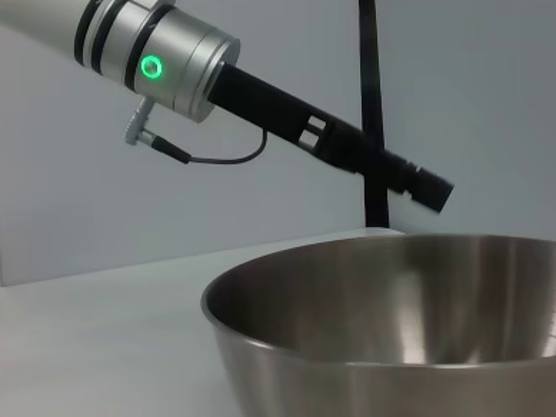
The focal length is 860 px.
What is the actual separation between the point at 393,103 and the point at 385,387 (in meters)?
0.645

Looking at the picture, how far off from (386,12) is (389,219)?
0.792 feet

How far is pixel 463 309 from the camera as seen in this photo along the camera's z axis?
0.503 meters

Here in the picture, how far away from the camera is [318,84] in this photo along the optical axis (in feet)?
3.130

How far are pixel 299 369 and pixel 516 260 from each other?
18.7cm

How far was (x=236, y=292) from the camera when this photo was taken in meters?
0.467

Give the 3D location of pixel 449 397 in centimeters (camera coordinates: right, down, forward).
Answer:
(6.5, 7.2, 33.4)

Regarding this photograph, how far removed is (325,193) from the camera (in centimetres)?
98.4

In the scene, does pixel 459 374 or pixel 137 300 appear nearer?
pixel 459 374

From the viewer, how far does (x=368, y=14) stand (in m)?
0.968

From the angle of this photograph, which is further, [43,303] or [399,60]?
[399,60]

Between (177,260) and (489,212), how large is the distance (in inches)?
12.61

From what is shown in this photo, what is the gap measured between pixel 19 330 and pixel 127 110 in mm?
259

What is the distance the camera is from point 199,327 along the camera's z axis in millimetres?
681

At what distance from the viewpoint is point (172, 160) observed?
891 mm

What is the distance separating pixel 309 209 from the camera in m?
0.978

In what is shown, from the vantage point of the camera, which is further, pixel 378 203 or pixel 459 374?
pixel 378 203

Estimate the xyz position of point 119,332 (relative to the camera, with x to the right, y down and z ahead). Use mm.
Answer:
(-123, 96, 682)

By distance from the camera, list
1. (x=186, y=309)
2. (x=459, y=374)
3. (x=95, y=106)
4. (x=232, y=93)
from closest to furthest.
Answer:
1. (x=459, y=374)
2. (x=232, y=93)
3. (x=186, y=309)
4. (x=95, y=106)

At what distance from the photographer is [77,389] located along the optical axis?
57.0 cm

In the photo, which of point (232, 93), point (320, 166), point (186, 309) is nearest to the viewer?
point (232, 93)

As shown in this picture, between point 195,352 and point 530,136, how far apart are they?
0.352 m

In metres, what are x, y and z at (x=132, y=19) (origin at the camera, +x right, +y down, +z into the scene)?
(-0.080, -0.104, 0.473)
